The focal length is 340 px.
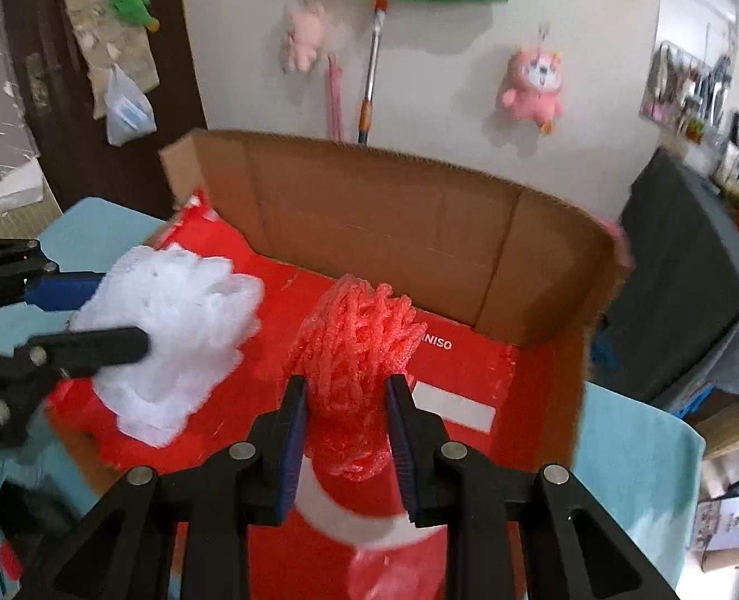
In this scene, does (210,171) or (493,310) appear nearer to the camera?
(493,310)

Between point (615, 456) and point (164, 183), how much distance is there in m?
1.755

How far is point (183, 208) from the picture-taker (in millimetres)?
286

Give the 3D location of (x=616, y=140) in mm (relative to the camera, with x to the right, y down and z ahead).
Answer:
(758, -475, 751)

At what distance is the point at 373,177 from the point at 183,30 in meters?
1.588

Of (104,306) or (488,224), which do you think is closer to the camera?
(104,306)

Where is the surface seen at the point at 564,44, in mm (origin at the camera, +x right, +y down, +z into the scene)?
(561, -704, 632)

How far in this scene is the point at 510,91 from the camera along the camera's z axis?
2.529 ft

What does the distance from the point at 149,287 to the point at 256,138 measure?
0.171 meters

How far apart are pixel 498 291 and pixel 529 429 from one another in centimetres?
10.4

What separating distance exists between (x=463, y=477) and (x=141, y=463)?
9.75 inches

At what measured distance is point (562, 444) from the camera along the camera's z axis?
0.525ft

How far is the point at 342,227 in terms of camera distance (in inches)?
10.59

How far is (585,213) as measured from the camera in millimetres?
170

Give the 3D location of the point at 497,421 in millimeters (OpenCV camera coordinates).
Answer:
(97, 91, 235)

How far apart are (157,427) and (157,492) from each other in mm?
75

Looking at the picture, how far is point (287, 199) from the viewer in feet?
0.891

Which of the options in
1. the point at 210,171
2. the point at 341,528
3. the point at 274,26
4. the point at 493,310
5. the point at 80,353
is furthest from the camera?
the point at 274,26

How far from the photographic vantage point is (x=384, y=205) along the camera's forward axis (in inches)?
9.34

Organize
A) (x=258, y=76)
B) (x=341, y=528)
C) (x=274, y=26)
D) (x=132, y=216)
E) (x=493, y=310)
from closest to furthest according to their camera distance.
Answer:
1. (x=341, y=528)
2. (x=493, y=310)
3. (x=132, y=216)
4. (x=274, y=26)
5. (x=258, y=76)

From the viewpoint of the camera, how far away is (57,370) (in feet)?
0.273

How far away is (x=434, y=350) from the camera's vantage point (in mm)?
274

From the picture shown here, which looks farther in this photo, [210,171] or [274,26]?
[274,26]
